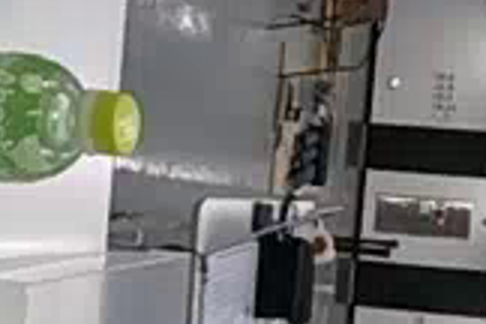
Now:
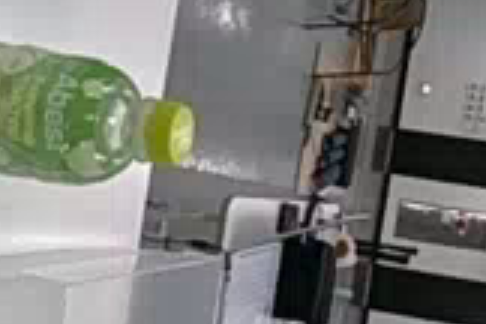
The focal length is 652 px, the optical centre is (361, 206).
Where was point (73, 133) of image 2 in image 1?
[16, 129]
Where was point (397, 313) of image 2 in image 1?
[383, 307]
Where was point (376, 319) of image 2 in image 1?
[362, 315]
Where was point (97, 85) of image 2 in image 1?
[37, 80]
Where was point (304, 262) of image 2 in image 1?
[281, 259]
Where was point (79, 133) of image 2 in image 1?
[22, 129]
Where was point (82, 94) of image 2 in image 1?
[22, 89]
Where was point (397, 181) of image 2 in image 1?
[373, 176]
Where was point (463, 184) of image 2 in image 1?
[438, 174]
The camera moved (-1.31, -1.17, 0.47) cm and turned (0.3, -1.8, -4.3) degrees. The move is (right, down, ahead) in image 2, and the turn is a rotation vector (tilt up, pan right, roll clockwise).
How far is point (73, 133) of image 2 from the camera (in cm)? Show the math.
Same point in image 1: (16, 129)
Lens distortion: small
Without the rotation = (16, 129) rotated by (-0.3, 1.8, 4.3) degrees = (48, 109)
Disparity in x = 48 - 73 = -25 px
Pixels from centre = 48 - 361 = -313 px
Depth = (focal length * move right - pixels from centre * move ahead) / disparity = (652 * (-1.31) - (-313) * 0.47) / (-25) = (-854.12 - (-147.11)) / (-25) = -707.01 / (-25) = 28.3 cm
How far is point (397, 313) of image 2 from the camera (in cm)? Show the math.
Same point in image 1: (383, 307)
Lens distortion: small
Without the rotation = (383, 307) rotated by (-0.3, 1.8, 4.3) degrees = (396, 313)
Disparity in x = 396 - 397 = -1 px, too small to triangulate
Depth by eye ~ 769.4 cm
